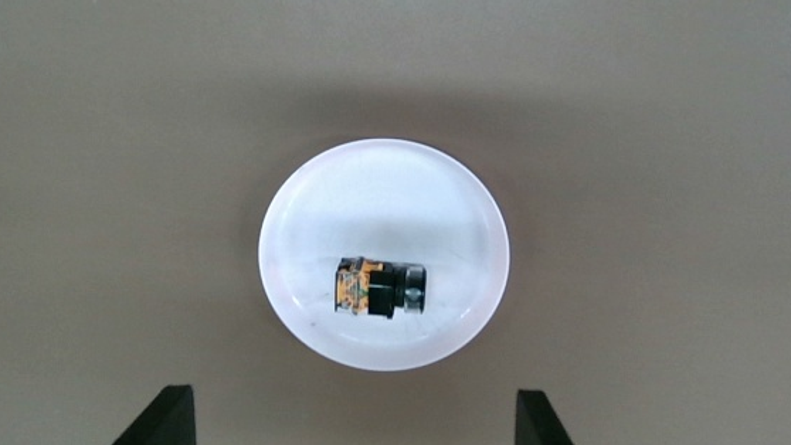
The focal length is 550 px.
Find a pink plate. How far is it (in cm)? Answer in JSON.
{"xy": [384, 254], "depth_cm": 42.1}
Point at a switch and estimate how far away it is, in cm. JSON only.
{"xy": [379, 289], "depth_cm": 39.7}
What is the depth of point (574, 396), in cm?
45.1
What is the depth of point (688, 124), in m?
0.388
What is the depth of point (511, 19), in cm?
37.2
